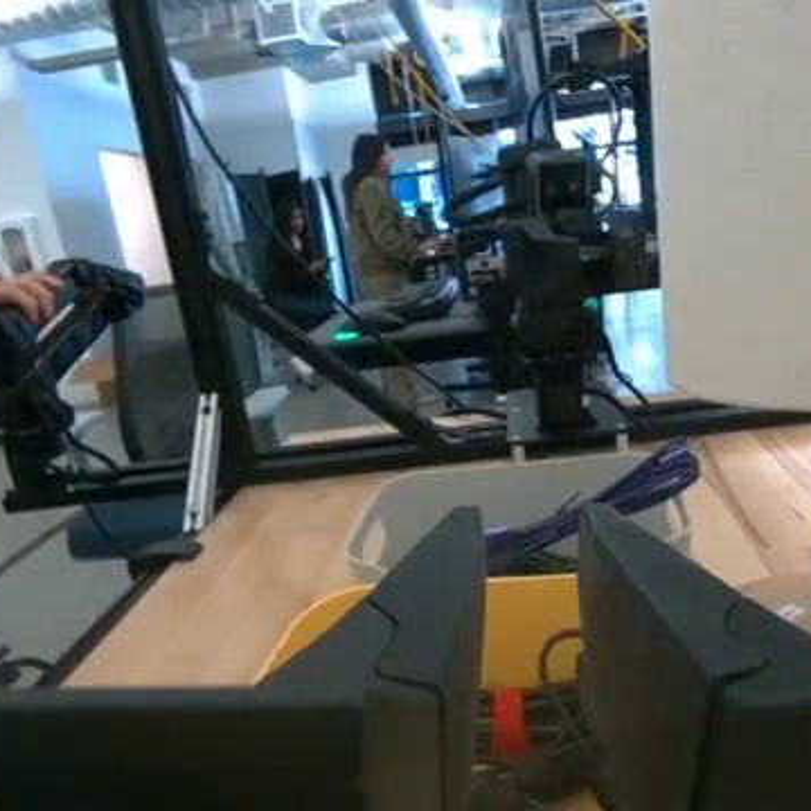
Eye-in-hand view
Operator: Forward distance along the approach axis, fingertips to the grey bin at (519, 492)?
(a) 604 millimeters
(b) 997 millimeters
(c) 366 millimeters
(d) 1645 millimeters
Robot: c
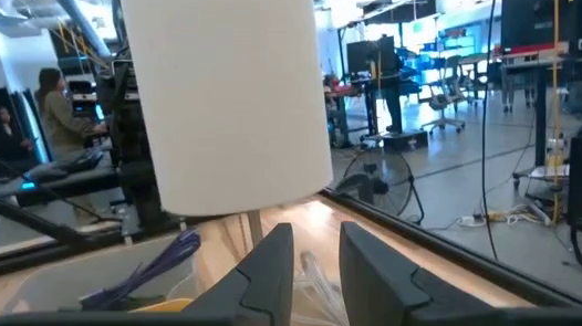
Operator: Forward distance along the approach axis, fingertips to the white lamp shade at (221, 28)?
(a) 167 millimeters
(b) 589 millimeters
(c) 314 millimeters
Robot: a
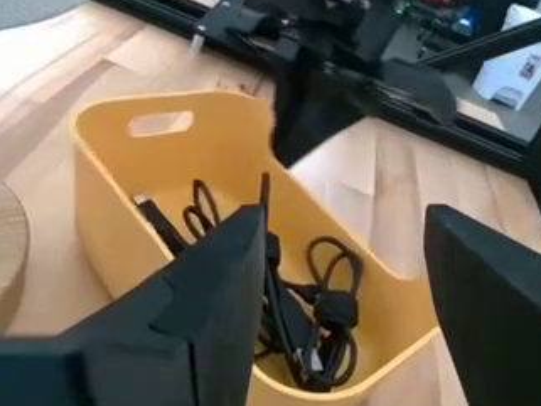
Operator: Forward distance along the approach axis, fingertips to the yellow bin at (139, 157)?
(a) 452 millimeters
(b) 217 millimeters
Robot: b
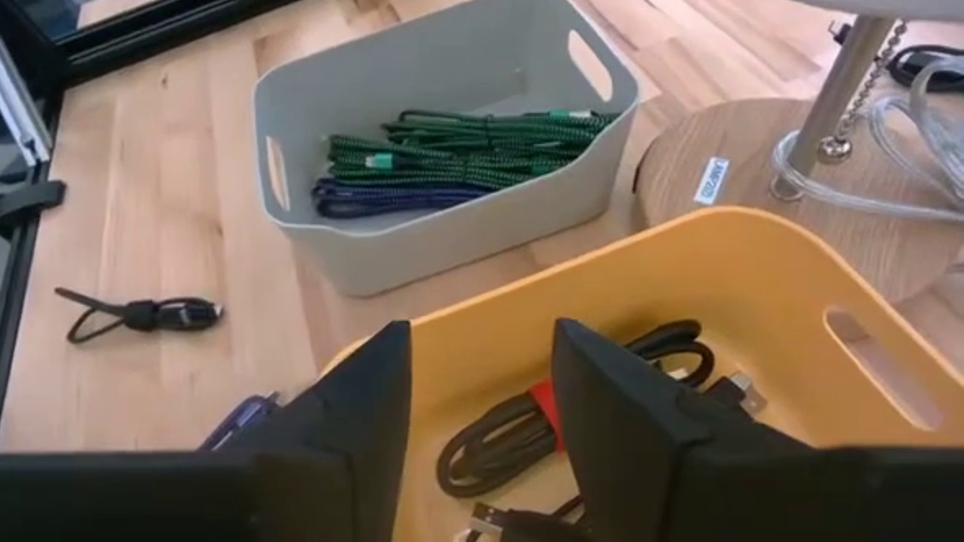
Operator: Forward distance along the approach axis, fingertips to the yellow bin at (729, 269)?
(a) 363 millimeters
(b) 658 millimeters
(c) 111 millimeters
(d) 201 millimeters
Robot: c
